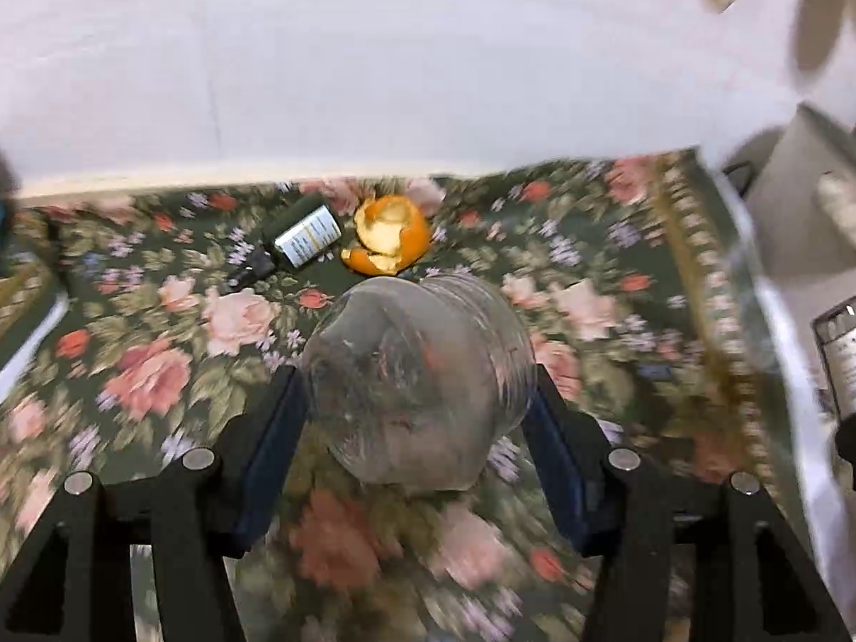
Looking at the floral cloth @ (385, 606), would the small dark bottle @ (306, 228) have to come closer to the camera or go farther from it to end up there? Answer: closer
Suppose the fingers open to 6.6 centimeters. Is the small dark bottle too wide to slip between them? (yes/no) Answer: no
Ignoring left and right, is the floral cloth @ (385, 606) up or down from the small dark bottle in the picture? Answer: down
